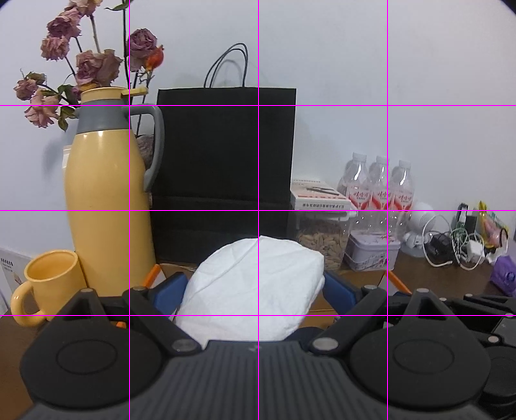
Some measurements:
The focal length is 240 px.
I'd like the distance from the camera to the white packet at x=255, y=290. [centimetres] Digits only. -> 12.3
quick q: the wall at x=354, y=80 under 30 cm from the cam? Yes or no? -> no
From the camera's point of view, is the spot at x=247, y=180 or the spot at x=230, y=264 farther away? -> spot at x=247, y=180
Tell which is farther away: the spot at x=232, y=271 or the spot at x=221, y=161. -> spot at x=221, y=161
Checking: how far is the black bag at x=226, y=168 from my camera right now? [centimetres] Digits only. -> 40.7
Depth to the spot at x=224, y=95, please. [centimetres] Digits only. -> 37.3
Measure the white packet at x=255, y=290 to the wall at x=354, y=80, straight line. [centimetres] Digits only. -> 52.3
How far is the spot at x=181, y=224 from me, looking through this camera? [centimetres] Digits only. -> 43.5
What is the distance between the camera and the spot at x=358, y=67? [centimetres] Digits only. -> 43.9
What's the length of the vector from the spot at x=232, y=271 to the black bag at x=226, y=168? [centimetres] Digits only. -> 29.7
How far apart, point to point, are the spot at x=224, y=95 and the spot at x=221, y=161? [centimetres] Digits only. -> 11.5
